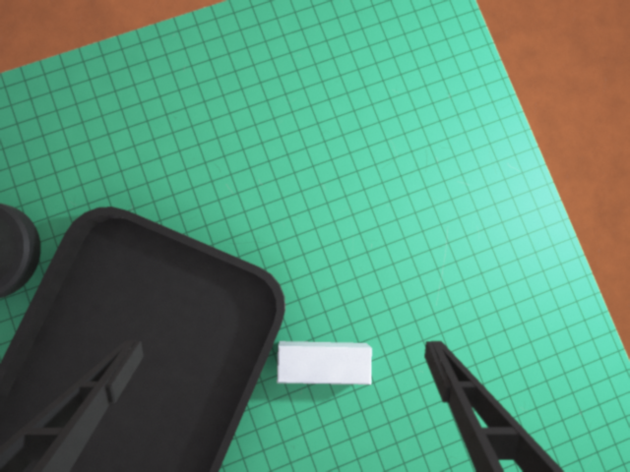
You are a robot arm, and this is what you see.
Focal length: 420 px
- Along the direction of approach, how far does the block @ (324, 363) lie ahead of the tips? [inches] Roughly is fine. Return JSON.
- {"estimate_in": 7}
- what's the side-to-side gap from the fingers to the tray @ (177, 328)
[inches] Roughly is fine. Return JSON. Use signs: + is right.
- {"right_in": -4}
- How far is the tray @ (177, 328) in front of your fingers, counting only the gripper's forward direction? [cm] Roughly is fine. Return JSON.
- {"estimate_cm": 21}
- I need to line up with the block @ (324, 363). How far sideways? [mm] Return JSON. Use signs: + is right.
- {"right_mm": 20}
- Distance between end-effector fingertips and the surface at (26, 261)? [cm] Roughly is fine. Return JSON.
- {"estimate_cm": 33}
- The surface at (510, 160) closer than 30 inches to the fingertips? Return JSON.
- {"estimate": true}
